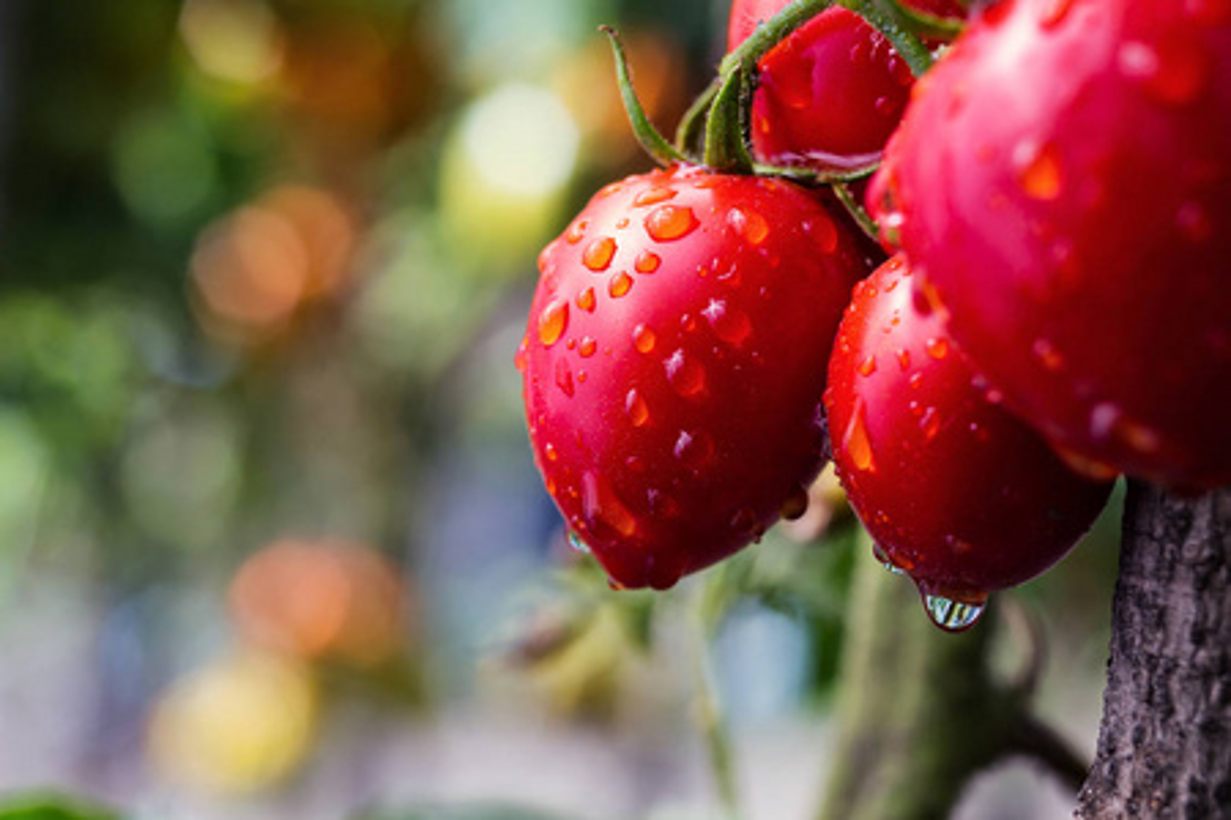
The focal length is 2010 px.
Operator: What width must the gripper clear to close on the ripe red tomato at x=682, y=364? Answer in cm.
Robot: Just about 4.2 cm.
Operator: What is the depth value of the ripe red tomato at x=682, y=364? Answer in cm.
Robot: It's roughly 27.4 cm from the lens.
